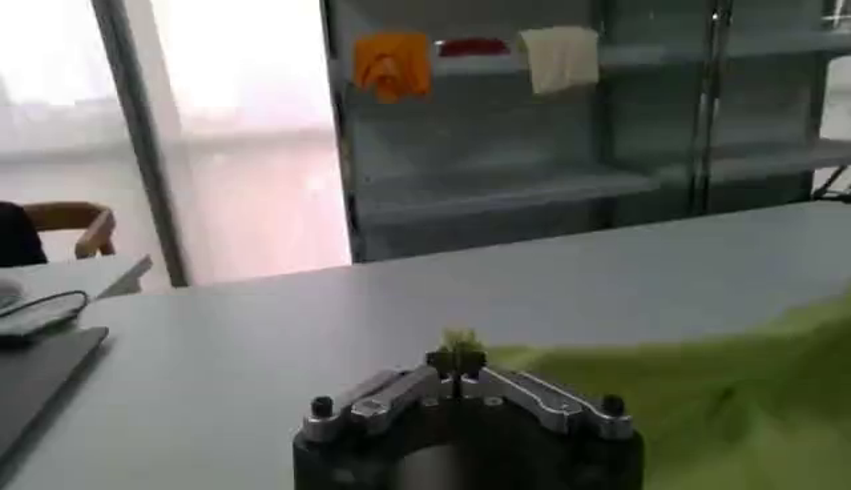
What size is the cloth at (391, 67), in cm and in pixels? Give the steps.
Physical span ≈ 17.9 cm
Edge pixels: (355, 67), (430, 67)
Apparent span = 430 - 355 = 75 px
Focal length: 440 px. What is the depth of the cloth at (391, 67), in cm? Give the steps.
Depth = focal length · physical span / apparent span = 440 · 17.9 / 75 = 105.0 cm
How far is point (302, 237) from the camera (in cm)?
172.5
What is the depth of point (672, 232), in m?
0.660
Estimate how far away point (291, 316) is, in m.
0.490
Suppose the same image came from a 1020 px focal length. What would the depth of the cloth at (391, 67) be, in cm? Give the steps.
Depth = focal length · physical span / apparent span = 1020 · 17.9 / 75 = 243.4 cm
